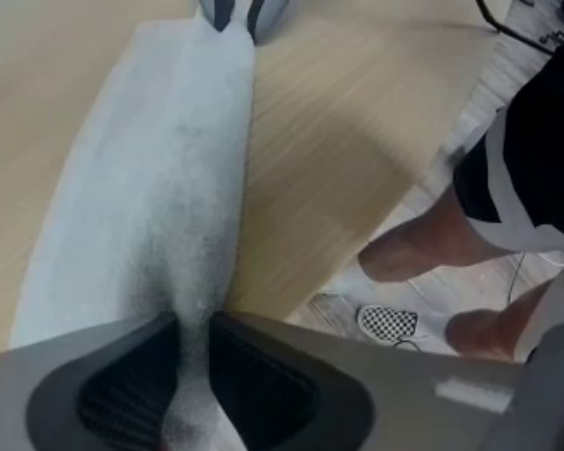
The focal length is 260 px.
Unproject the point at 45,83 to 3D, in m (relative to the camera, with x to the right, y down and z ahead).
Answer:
(-0.206, -0.129, 0.148)

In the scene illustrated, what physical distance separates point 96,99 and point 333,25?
204mm

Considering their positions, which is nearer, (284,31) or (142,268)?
(142,268)

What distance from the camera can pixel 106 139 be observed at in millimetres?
135

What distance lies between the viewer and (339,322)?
2.777ft

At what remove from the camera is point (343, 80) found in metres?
0.17

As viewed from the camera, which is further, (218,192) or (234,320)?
(218,192)

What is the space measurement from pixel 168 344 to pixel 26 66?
314 mm

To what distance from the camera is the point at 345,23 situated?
191 mm

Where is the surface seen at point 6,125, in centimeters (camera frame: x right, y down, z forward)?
(-23.3, -8.4, 13.1)

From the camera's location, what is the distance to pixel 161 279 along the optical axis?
120 millimetres

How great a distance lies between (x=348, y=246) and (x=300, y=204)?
0.03 m

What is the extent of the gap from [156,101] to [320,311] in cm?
81.4

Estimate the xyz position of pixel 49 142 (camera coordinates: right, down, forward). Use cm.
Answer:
(-16.4, -5.8, 13.1)

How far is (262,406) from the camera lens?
84mm

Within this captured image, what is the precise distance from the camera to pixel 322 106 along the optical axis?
6.25 inches

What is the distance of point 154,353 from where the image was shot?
0.09m

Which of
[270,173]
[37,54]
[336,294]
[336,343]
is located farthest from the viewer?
[336,294]

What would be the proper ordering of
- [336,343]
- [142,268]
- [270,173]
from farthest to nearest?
[270,173] > [142,268] > [336,343]

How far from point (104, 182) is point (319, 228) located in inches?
4.83

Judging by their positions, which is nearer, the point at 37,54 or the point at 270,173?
the point at 270,173

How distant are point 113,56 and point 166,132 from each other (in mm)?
117

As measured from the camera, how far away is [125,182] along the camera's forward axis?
128 millimetres
